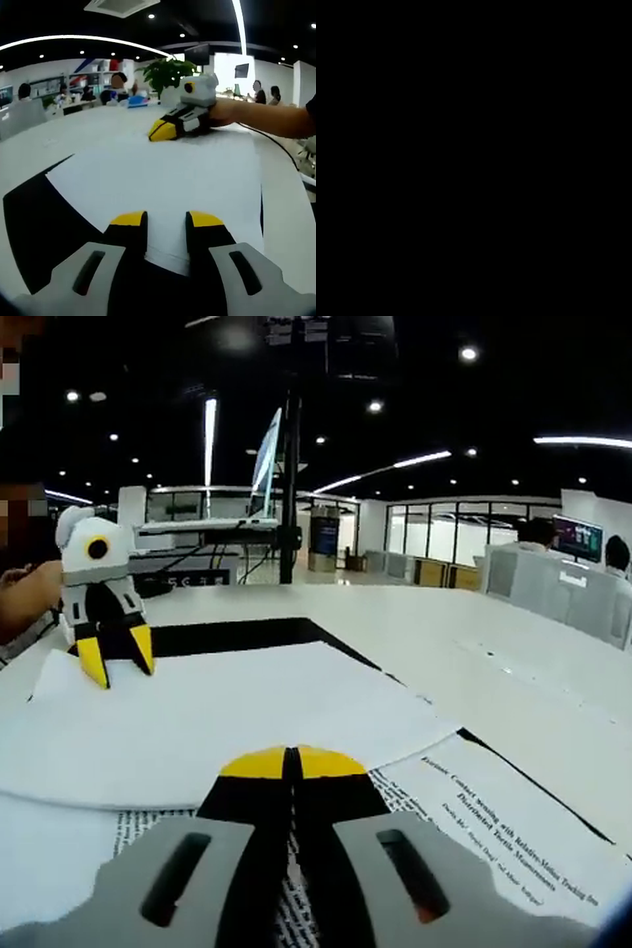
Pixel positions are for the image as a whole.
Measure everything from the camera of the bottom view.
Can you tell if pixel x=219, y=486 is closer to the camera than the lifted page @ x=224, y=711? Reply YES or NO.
NO

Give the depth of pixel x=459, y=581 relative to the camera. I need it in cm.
Pixel x=459, y=581 sits about 506.8 cm away.

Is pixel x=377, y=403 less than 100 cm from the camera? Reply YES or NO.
NO

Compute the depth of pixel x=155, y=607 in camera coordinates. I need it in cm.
I'd say 42.0 cm.

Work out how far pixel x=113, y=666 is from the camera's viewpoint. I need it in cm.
About 20.7 cm from the camera.

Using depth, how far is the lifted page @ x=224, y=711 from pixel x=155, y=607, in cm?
That's roughly 34.1 cm.

